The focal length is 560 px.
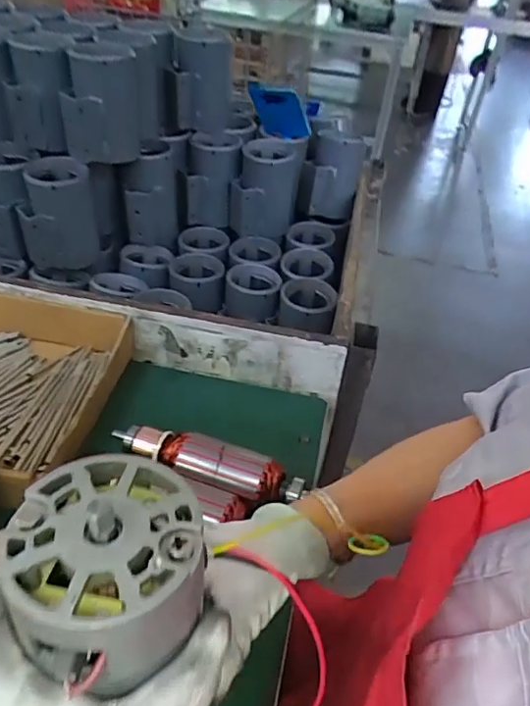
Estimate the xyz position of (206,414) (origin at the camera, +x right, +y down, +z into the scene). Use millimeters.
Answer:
(-70, 74, 666)

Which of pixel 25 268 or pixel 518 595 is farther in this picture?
pixel 25 268

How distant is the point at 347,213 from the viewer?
3.155ft

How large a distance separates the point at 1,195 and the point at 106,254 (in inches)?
5.95

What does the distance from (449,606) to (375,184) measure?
2.981 ft

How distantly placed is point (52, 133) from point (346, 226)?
465 millimetres

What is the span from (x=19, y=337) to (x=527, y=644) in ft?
2.00

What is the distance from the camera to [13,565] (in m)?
0.21

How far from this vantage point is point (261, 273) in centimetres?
83.1

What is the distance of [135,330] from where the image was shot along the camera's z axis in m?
0.66

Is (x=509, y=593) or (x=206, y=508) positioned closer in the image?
(x=509, y=593)

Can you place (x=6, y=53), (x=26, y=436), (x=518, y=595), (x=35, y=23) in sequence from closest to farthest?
(x=518, y=595) → (x=26, y=436) → (x=6, y=53) → (x=35, y=23)

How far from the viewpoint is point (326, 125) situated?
37.51 inches

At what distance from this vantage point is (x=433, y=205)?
269.4 cm

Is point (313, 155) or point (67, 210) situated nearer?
point (67, 210)

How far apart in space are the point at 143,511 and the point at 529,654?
6.56 inches

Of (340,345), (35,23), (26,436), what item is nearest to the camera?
(26,436)

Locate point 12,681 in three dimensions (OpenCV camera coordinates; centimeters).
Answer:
(-10.0, 13.1, 21.8)

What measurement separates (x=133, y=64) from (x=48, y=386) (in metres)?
0.42

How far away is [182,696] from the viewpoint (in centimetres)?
22.4

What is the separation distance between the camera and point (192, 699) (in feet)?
0.74

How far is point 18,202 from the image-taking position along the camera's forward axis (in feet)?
2.43

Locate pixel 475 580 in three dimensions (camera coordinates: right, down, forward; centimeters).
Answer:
(10.2, 11.1, 26.5)
